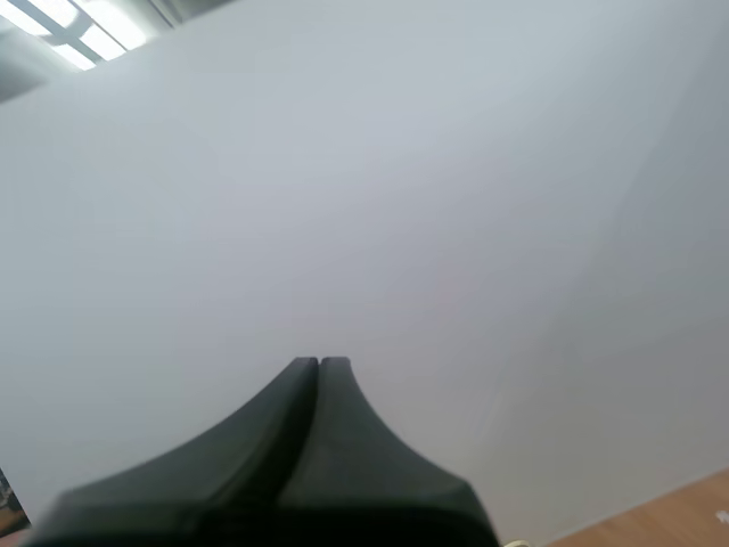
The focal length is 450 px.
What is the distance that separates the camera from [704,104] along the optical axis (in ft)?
1.796

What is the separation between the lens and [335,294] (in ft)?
1.796

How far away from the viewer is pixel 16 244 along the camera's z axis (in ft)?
1.724

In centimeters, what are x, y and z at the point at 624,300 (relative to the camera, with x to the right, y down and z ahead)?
(31.9, 3.6, 55.7)

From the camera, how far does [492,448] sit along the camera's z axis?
1.855ft

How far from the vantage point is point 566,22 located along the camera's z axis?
21.24 inches

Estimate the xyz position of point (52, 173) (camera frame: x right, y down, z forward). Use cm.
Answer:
(-38.0, -11.7, 52.1)

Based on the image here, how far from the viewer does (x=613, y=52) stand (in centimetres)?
54.3

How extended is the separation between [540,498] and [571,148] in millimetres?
448

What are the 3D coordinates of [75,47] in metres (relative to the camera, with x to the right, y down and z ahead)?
(-1.448, -1.098, 2.138)

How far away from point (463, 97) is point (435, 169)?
0.093 metres

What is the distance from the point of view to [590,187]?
0.550 meters

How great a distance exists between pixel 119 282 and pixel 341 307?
271mm

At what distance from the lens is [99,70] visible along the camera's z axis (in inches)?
20.29

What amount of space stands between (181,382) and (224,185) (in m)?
0.249

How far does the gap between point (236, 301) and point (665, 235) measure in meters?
0.543

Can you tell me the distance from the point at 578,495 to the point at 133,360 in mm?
588

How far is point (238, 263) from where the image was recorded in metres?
0.539
